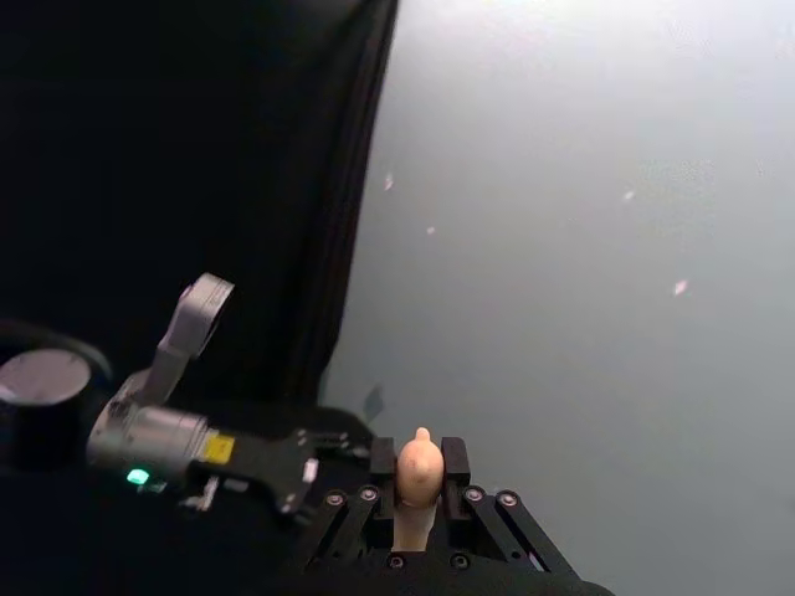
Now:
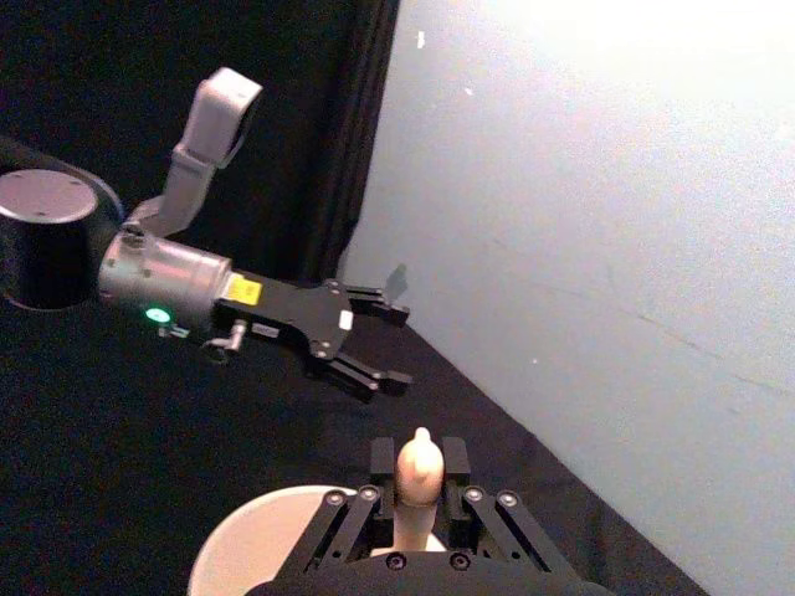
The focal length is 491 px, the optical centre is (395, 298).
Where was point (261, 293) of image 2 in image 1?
[233, 449]
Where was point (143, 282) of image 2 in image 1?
[126, 448]
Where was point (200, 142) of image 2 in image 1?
[179, 339]
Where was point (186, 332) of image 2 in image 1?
[164, 486]
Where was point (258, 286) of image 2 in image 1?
[231, 442]
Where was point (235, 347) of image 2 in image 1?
[207, 506]
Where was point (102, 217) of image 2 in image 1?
[94, 390]
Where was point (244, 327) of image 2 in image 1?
[216, 483]
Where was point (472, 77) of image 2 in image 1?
[432, 219]
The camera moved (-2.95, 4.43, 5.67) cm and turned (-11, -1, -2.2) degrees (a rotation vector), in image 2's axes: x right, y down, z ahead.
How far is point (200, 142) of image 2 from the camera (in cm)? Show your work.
Match in image 1: (179, 339)
Lens distortion: small
Without the rotation = (179, 339) rotated by (11, 1, 2.2) degrees = (189, 236)
Shift in y = 236 - 142 = 94 px
Pixels from centre = 236 - 298 = -62 px
Depth = (focal length * move down - pixels from centre * move ahead) / shift = (491 * 4.43 - (-62) * 5.67) / 94 = (2175.13 - (-351.54)) / 94 = 2526.67 / 94 = 26.9 cm
